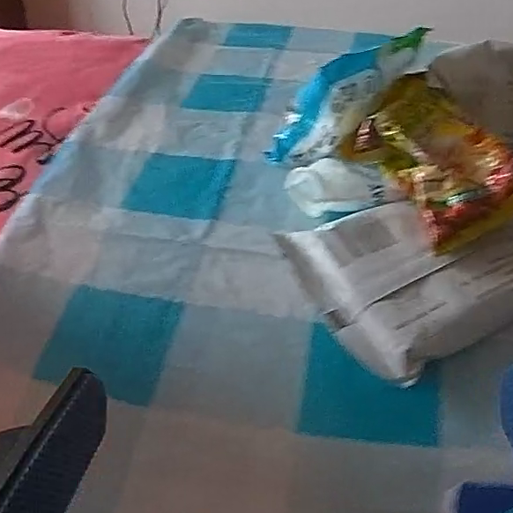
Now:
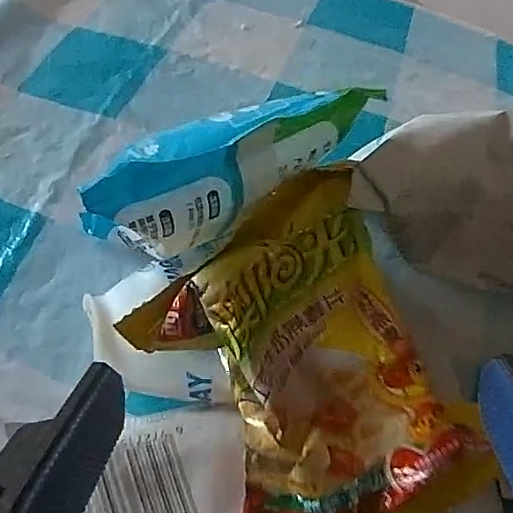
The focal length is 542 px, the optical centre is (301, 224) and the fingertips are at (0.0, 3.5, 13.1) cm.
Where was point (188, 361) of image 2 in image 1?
[368, 177]
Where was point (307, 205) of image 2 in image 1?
[409, 88]
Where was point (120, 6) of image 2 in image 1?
[225, 61]
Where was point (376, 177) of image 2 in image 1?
[438, 71]
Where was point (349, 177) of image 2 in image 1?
[424, 75]
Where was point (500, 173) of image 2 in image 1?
[496, 68]
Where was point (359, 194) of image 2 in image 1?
[432, 81]
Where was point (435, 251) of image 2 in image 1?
[475, 120]
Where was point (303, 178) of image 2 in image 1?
[403, 78]
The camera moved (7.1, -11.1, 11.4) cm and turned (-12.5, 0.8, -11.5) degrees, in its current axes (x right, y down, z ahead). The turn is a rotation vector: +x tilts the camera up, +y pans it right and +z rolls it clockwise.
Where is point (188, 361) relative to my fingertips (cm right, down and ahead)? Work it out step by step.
Same point in image 1: (368, 177)
Lens distortion: small
With the camera's turn undone = (368, 177) rotated by (12.5, -0.8, 11.5) degrees = (383, 69)
Shift in y = 69 - 361 = -292 px
Pixels from centre = 69 - 224 = -155 px
Depth = (focal length * move down - pixels from centre * move ahead) / shift = (542 * (-11.1) - (-155) * 11.4) / (-292) = (-6016.2 - (-1767)) / (-292) = -4249.2 / (-292) = 14.6 cm
Right of the camera ≈ -3.2 cm
Down from the camera ≈ 3.9 cm
Offset = (right, down, depth) - fingertips = (-3.2, 3.9, 14.6) - (0.0, 3.5, 13.1) = (-3.2, 0.4, 1.5) cm
Between the fingers? maybe
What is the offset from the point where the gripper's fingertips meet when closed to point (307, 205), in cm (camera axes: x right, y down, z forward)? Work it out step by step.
Same point in image 1: (409, 88)
Lens distortion: small
With the camera's turn undone = (409, 88) rotated by (12.5, -0.8, 11.5) degrees = (449, -19)
Shift in y = -19 - 205 = -224 px
Pixels from centre = -19 - 224 = -243 px
Depth = (focal length * move down - pixels from centre * move ahead) / shift = (542 * (-11.1) - (-243) * 11.4) / (-224) = (-6016.2 - (-2770.2)) / (-224) = -3246 / (-224) = 14.5 cm
Right of the camera = (x - centre x) * depth / focal length = (307 - 301) * 14.5 / 542 = 0.2 cm
Down from the camera = (y - centre y) * depth / focal length = (205 - 224) * 14.5 / 542 = -0.5 cm
Offset = (right, down, depth) - fingertips = (0.2, -0.5, 14.5) - (0.0, 3.5, 13.1) = (0.2, -4.0, 1.4) cm
Between the fingers? no
